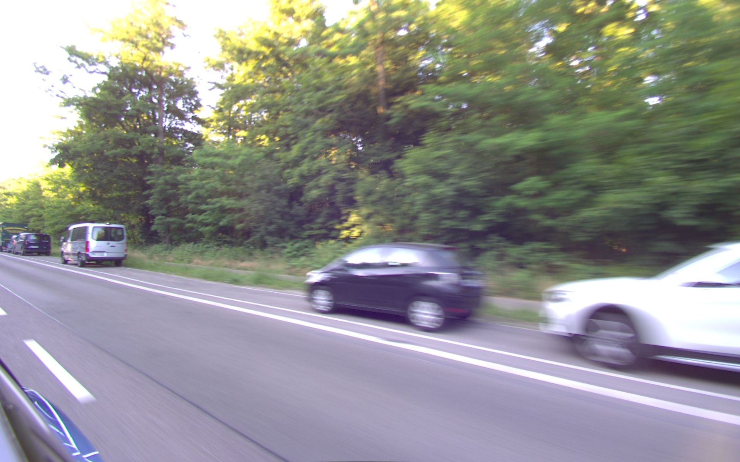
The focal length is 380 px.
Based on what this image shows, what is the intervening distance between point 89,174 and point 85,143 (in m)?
2.32

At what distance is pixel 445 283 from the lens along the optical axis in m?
6.35

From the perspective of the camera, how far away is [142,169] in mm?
30968

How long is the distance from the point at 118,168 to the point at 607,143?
3205cm

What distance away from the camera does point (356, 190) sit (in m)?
17.3

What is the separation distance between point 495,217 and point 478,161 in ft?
9.27

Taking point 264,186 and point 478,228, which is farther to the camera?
point 264,186

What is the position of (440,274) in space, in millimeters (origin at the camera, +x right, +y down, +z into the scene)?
(1296, 743, 6504)

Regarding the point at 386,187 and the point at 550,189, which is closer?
the point at 550,189

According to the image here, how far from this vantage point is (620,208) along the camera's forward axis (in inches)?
354

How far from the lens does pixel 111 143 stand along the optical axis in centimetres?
3139

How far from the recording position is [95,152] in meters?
29.2

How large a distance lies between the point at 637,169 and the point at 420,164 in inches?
267

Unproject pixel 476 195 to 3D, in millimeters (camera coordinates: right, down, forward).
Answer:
(4096, -1218, 13971)

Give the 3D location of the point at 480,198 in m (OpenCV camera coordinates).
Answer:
(3.87, -1.02, 12.83)

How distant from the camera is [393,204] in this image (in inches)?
683

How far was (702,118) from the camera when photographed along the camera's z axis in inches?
369

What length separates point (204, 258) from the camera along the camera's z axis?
81.0ft

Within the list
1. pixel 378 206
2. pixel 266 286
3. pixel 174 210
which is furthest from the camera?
pixel 174 210

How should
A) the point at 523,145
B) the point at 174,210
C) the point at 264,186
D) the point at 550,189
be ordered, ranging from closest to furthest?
the point at 523,145 < the point at 550,189 < the point at 264,186 < the point at 174,210

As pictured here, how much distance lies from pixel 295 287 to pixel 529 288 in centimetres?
750

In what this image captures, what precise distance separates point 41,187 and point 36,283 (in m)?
63.8

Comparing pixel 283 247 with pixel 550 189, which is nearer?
pixel 550 189
